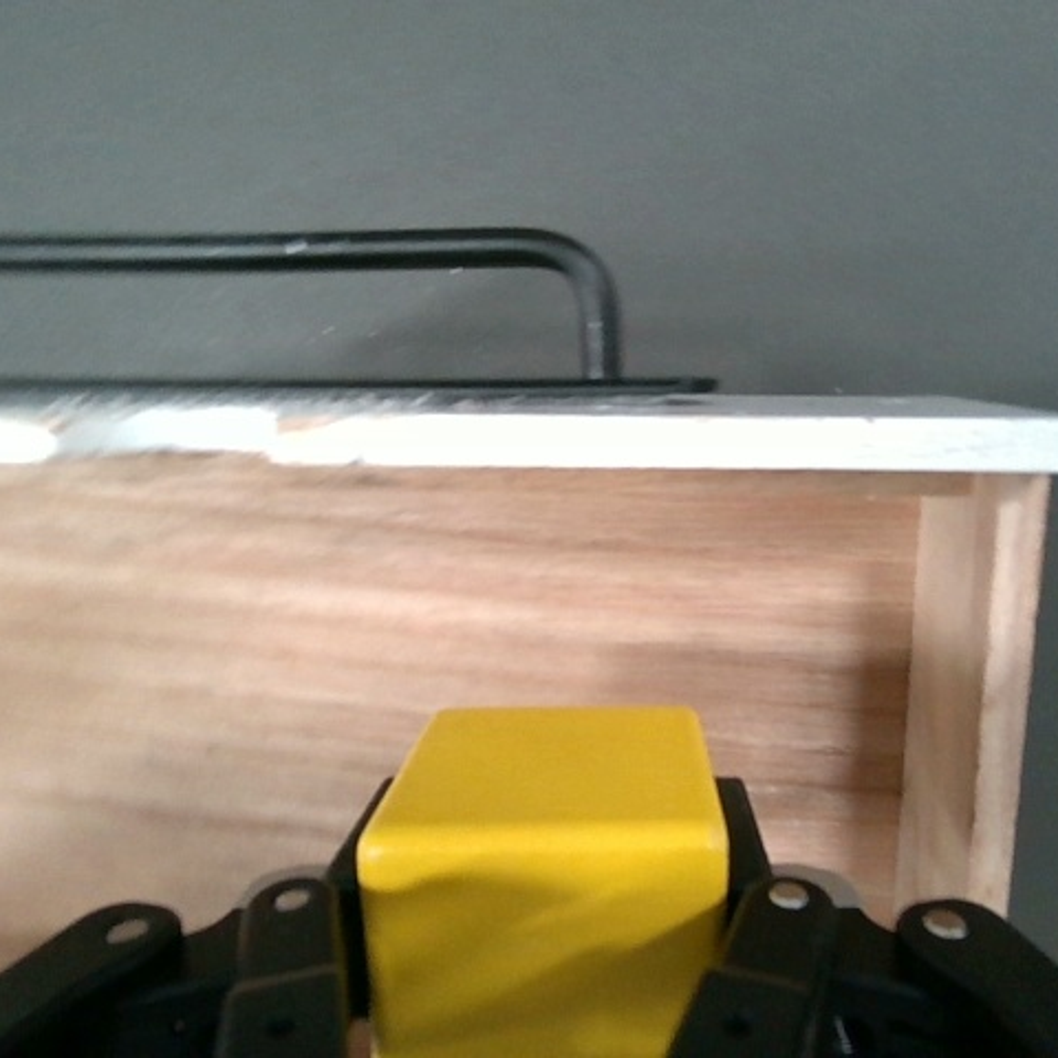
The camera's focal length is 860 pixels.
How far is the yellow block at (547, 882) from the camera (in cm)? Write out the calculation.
Actual size ≈ 5.0 cm
Edges: (362, 882), (726, 882)
Size in pixels = 726 - 362 = 364 px
Distance from the camera = focal length × actual size / size in pixels = 860 × 5.0 / 364 = 11.8 cm
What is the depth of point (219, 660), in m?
0.227
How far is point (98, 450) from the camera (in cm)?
15.7
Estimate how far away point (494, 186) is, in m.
0.309
